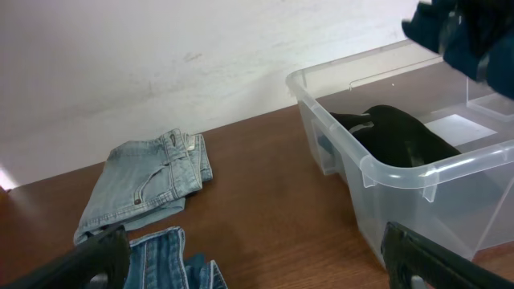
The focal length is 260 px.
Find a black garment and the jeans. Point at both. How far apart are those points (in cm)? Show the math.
Black garment: at (397, 139), depth ≈ 30.6 cm
Jeans: at (157, 169), depth ≈ 47.1 cm
Difference in the image plane ≈ 34.9 cm
Depth difference = 47.1 − 30.6 = 16.5 cm
Total distance = √(difference in the image plane² + depth difference²) = √(34.9² + 16.5²) = 38.6 cm
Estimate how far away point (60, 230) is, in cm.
43.2
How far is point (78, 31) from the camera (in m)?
0.510
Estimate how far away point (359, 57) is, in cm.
38.1
